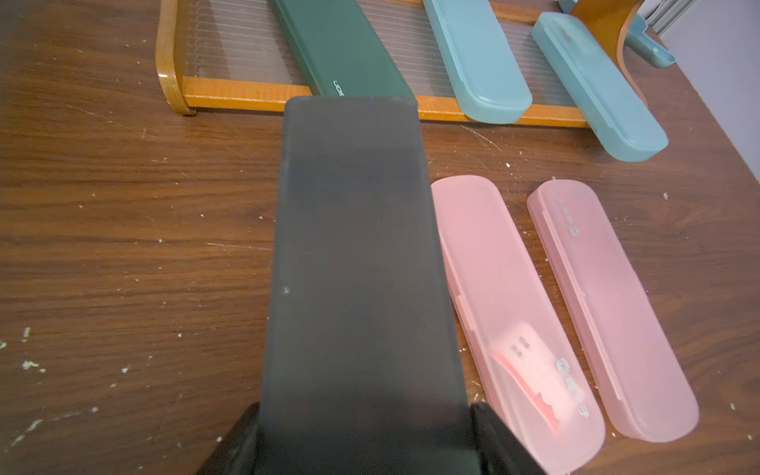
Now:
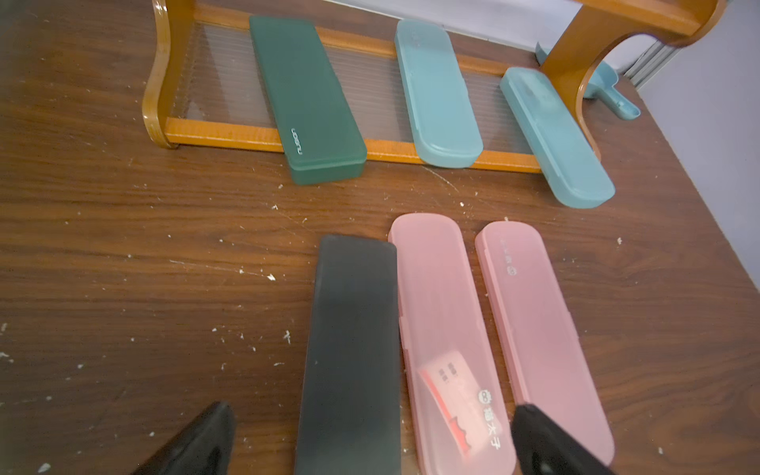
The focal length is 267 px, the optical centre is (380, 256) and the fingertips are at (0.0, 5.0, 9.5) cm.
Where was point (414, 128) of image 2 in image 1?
[456, 80]
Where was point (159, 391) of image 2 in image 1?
[219, 391]
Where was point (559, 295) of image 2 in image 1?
[624, 255]
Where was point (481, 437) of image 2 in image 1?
[568, 409]
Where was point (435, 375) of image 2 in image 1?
[508, 352]
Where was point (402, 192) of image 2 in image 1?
[445, 154]
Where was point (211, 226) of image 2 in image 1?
[248, 201]
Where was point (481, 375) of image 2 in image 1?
[555, 344]
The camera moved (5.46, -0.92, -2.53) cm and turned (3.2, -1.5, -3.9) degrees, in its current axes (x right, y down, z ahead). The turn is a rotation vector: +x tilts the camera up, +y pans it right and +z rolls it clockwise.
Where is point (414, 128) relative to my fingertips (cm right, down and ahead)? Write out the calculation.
Match in image 1: (456, 80)
Lens distortion: small
Without the rotation = (456, 80) rotated by (-3.2, 1.5, 3.9) degrees = (472, 105)
Disparity in x = 472 - 414 = 58 px
Pixels from centre = 472 - 380 = 92 px
Depth = (focal length · move right - pixels from centre · move ahead) / disparity = (267 · 5.46 - 92 · (-2.53)) / 58 = (1457.82 - (-232.76)) / 58 = 1690.58 / 58 = 29.1 cm
Right of the camera ≈ 3.7 cm
Down from the camera ≈ -13.1 cm
From the fingertips = (right, down, depth) - fingertips = (3.7, -13.1, 29.1) - (0.0, 5.0, 9.5) = (3.7, -18.1, 19.6) cm
Would the fingertips close on that exact spot? no
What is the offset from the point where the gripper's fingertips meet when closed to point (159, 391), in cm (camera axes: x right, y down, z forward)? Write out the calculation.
Match in image 1: (219, 391)
Lens distortion: small
Without the rotation = (219, 391) rotated by (-3.2, 1.5, 3.9) degrees = (215, 397)
Disparity in x = 215 - 159 = 56 px
Pixels from centre = 215 - 380 = -165 px
Depth = (focal length · move right - pixels from centre · move ahead) / disparity = (267 · 5.46 - (-165) · (-2.53)) / 56 = (1457.82 - 417.45) / 56 = 1040.37 / 56 = 18.6 cm
Right of the camera ≈ -15.5 cm
Down from the camera ≈ 8.8 cm
From the fingertips = (right, down, depth) - fingertips = (-15.5, 8.8, 18.6) - (0.0, 5.0, 9.5) = (-15.5, 3.8, 9.1) cm
Would the fingertips close on that exact spot? no
